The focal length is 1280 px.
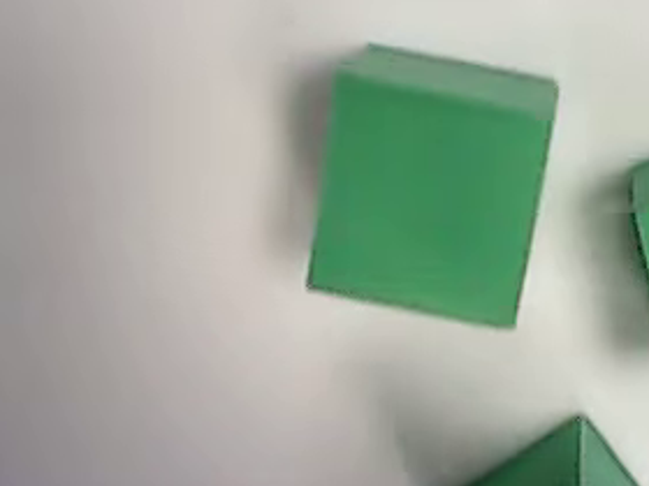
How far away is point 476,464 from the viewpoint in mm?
151

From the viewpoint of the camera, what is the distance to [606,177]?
0.459ft

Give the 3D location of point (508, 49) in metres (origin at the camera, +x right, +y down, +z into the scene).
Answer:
(0.020, -0.021, 0.139)

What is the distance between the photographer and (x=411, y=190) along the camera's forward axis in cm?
12.7

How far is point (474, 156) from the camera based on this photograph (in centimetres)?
12.5

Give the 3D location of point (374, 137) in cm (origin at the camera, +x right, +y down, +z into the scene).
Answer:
(0.5, -1.1, 12.7)

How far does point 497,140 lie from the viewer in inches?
4.90

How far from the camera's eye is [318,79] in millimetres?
143

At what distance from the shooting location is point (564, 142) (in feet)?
0.459

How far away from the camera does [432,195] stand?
0.127 metres

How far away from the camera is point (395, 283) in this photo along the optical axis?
129 mm

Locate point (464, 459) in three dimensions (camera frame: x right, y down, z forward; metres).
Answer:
(0.017, 0.026, 0.151)
